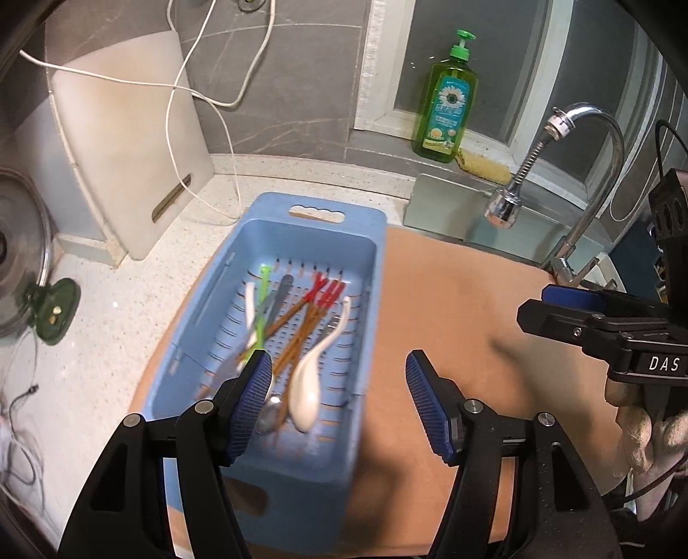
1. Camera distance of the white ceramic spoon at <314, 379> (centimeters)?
24.1 centimetres
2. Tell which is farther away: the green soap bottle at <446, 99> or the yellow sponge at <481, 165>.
the yellow sponge
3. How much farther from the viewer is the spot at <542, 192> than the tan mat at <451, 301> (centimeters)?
16.7 centimetres
